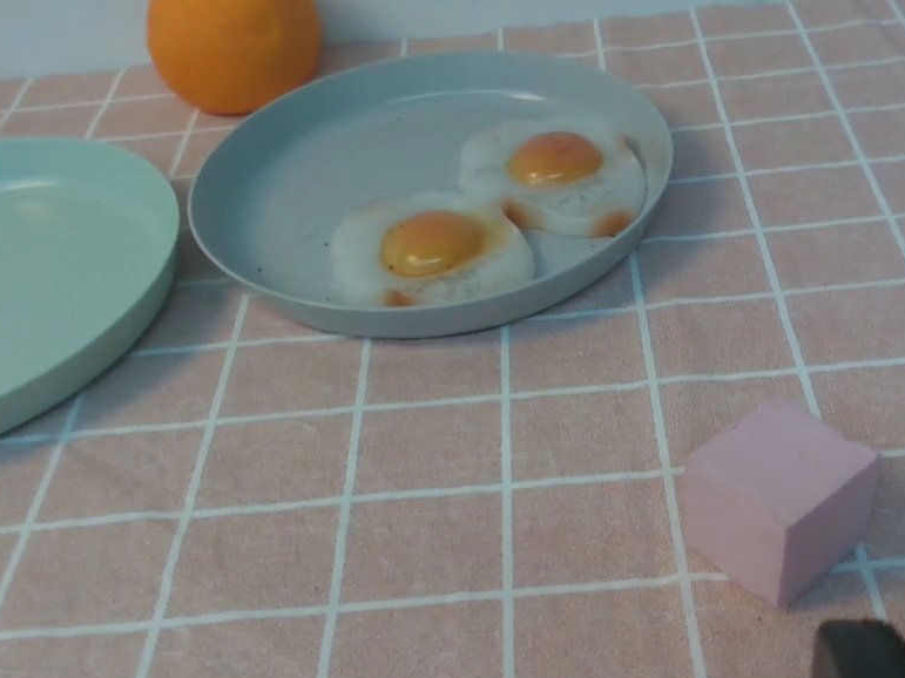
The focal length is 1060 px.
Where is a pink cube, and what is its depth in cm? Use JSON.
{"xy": [777, 500], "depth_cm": 25.2}
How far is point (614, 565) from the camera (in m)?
0.287
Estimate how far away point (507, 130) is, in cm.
45.0
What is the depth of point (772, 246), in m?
0.387
